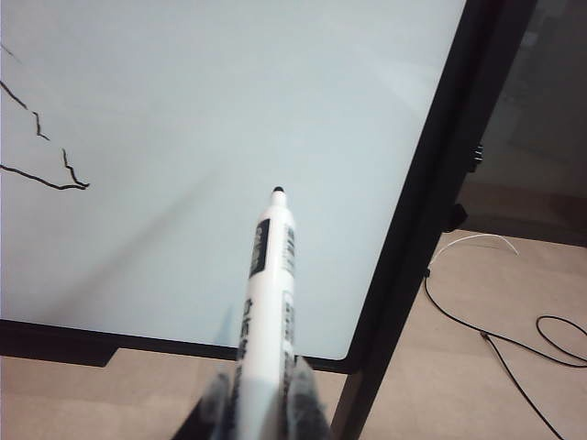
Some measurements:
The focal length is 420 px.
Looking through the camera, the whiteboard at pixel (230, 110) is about 11.3 inches away.
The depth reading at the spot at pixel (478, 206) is 88.1 inches.
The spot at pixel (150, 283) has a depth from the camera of 14.2 inches.
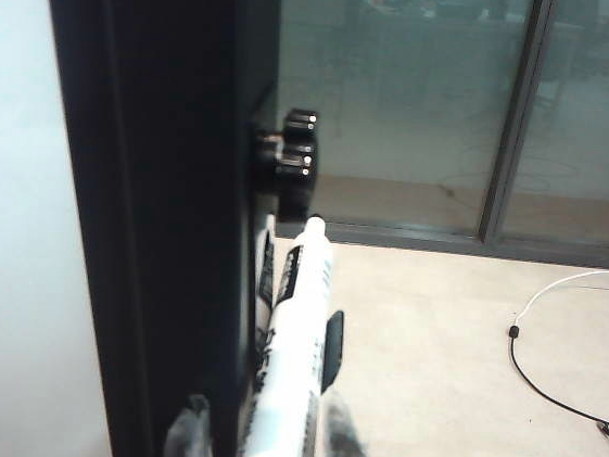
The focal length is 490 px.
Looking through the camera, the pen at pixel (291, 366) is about 4.3 inches away.
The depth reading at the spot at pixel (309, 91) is 67.8 inches.
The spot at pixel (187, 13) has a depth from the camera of 2.7 inches.
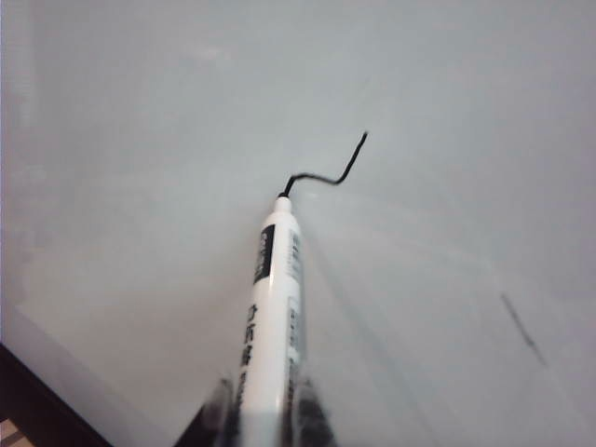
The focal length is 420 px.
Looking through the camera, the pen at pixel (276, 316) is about 4.2 inches away.
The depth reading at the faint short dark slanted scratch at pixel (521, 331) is 5.6 inches.
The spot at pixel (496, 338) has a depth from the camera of 5.8 inches.
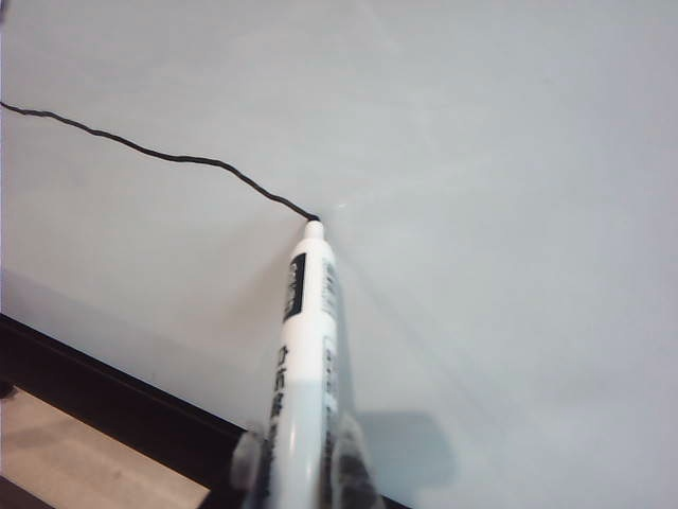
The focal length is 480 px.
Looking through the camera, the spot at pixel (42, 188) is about 9.7 inches away.
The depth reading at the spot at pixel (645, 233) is 5.3 inches.
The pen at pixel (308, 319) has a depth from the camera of 4.8 inches.
